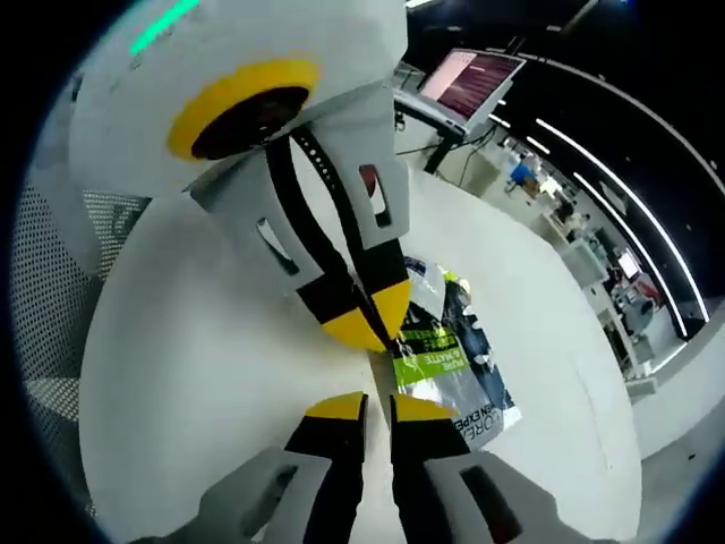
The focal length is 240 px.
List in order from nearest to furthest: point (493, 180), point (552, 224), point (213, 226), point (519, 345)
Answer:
point (213, 226)
point (519, 345)
point (552, 224)
point (493, 180)

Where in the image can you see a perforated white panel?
[51,261]

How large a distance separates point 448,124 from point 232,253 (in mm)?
485

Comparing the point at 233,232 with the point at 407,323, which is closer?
the point at 233,232

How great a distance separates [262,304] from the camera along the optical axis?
13.5cm

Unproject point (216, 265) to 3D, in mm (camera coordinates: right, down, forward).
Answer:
(-107, -11, 134)

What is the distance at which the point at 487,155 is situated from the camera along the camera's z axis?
268.8cm

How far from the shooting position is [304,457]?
0.050 metres

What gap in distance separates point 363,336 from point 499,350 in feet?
0.533

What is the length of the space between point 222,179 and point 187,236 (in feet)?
0.356

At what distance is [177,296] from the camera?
10.7cm

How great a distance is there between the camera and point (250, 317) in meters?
0.126

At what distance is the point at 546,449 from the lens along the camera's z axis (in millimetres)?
153

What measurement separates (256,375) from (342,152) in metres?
0.112

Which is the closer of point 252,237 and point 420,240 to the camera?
point 252,237

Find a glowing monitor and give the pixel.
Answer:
(470, 82)

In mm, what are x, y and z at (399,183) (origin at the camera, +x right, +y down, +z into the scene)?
(9, -38, 86)

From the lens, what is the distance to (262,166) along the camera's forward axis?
6.8 centimetres

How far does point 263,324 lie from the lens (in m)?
0.127
